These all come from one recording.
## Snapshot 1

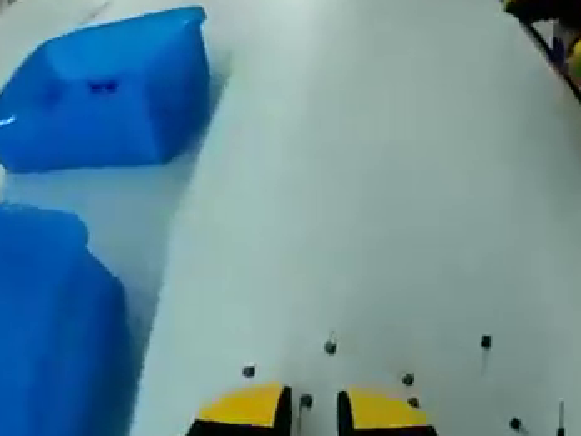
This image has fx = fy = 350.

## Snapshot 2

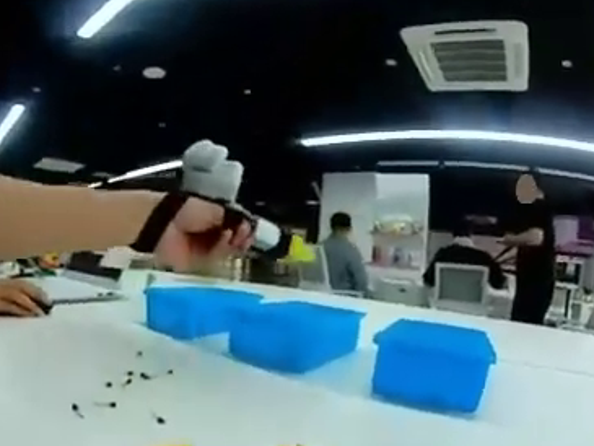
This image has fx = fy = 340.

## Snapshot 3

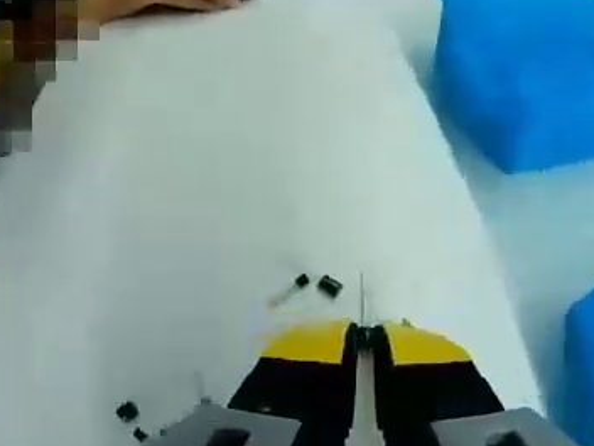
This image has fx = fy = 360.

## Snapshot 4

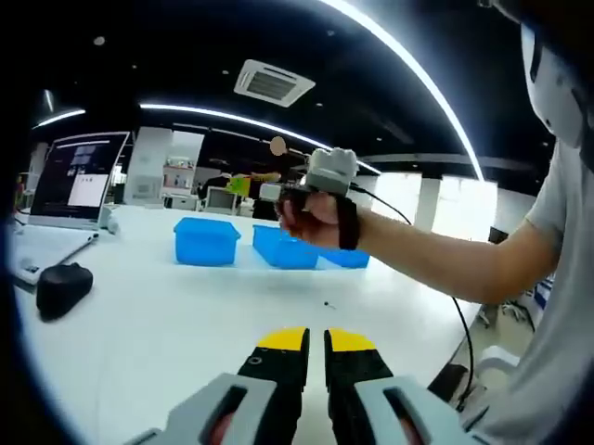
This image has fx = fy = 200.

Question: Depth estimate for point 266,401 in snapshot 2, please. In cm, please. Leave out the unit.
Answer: 25.3

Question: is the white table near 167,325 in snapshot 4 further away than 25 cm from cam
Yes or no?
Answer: No

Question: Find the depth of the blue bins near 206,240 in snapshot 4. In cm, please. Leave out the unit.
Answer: 29.2

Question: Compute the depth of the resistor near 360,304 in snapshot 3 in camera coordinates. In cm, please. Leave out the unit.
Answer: 13.3

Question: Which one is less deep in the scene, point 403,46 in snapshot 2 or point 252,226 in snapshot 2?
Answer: point 252,226 in snapshot 2

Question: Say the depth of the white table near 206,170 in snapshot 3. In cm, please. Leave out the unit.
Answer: 17.6

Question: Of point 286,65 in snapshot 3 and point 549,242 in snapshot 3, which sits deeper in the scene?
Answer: point 286,65 in snapshot 3

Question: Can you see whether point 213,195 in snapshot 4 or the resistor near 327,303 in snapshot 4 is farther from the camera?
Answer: point 213,195 in snapshot 4

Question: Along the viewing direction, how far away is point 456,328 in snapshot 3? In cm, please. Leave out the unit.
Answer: 12.2

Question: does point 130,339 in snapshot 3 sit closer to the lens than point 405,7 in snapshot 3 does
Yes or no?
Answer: Yes

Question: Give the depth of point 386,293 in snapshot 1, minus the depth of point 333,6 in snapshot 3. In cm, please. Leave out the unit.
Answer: -9.6

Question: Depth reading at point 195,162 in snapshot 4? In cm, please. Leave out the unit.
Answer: 323.0

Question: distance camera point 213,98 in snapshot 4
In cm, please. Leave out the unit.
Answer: 243.1

